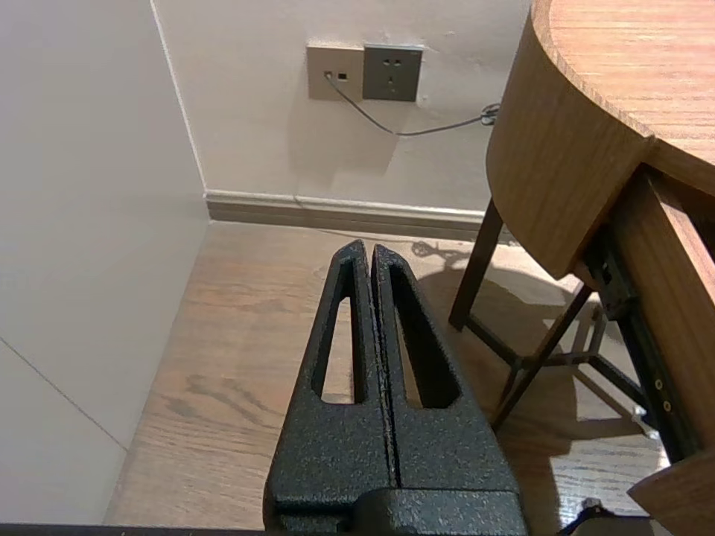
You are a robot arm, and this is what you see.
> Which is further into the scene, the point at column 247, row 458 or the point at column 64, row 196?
The point at column 247, row 458.
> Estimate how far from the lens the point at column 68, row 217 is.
I'd estimate 514 mm.
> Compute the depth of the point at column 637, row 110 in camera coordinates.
322 mm from the camera.
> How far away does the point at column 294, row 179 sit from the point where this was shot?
875 mm.
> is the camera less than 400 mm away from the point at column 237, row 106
Nope.
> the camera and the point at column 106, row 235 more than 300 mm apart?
Yep.
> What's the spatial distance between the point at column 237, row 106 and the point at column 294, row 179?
I get 165 mm.
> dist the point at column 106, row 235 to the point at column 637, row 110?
I'd say 563 mm.
